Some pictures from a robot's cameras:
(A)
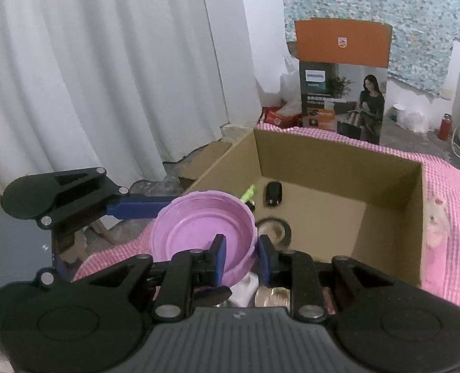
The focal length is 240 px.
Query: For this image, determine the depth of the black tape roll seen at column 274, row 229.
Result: 41.3 cm.
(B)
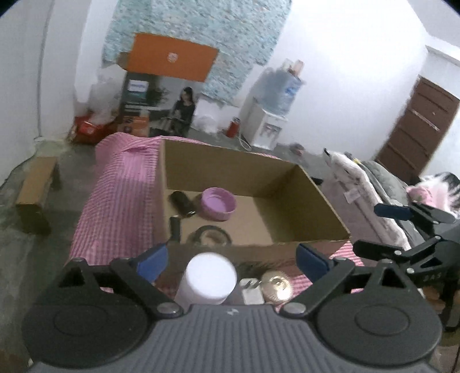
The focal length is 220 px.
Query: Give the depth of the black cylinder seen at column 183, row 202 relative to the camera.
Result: 40.5 cm.
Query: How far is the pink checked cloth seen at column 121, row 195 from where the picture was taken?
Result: 37.4 cm.
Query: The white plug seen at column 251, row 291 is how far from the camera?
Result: 27.8 cm.
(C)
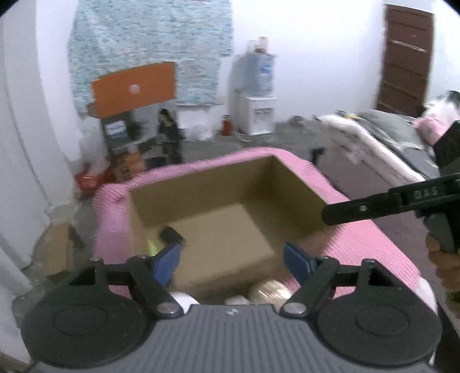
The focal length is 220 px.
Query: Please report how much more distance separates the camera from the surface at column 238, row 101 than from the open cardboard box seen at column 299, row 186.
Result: 149.4 cm.
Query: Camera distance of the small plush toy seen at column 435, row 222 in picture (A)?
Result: 33.5 cm.
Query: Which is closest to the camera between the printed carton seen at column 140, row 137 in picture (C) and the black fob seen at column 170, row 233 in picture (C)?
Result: The black fob.
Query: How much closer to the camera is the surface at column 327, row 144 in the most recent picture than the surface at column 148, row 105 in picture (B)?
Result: 19.8 cm.
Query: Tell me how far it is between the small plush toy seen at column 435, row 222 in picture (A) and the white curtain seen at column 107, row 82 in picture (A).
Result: 141.4 cm.
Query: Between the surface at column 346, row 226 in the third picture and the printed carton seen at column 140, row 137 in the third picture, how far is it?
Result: 112.0 cm.
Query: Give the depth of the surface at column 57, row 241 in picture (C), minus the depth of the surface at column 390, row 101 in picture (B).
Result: -143.3 cm.
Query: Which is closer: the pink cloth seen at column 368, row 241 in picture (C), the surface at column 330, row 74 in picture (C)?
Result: The pink cloth seen at column 368, row 241 in picture (C).
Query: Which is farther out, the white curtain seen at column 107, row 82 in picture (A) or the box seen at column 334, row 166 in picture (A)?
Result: The white curtain.
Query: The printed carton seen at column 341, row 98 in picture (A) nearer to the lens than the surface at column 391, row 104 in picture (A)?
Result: Yes.
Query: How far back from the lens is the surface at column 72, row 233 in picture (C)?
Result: 84.6 cm.
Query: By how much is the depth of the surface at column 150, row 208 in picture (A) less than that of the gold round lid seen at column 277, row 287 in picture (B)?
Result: 14.1 cm.
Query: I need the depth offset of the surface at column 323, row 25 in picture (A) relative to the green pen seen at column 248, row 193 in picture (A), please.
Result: 41.2 cm.
